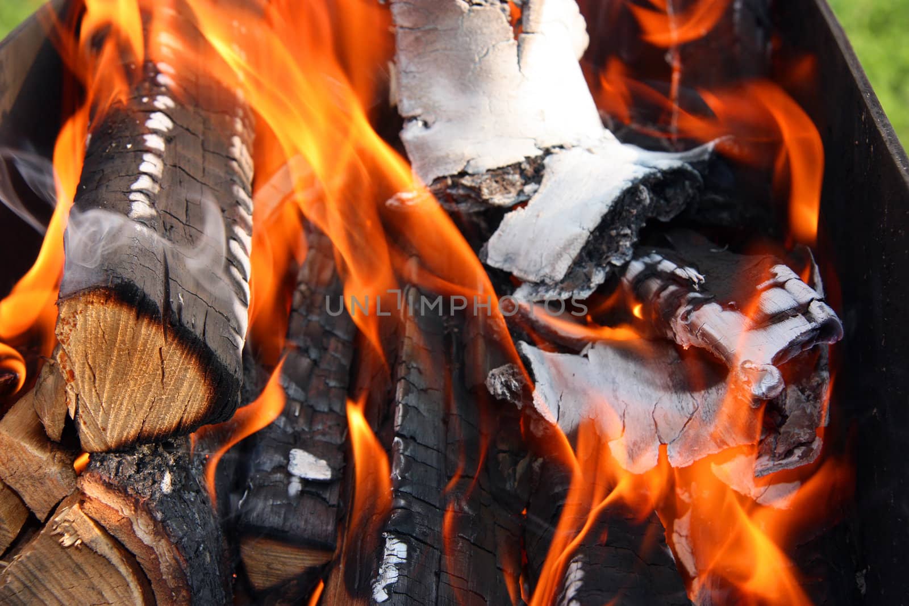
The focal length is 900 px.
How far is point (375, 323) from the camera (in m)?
0.525
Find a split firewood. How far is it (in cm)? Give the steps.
Position in the image: (158, 256)
Edge pixels: (133, 442), (184, 9)
Apparent size = sqrt((184 - 133)^2 + (442 - 9)^2) = 436 px
Physical size ≈ 19.0 cm
Distance = focal length * physical size / apparent size = 900 * 19.0 / 436 = 39.2 cm
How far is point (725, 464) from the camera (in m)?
0.434
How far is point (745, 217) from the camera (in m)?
0.536
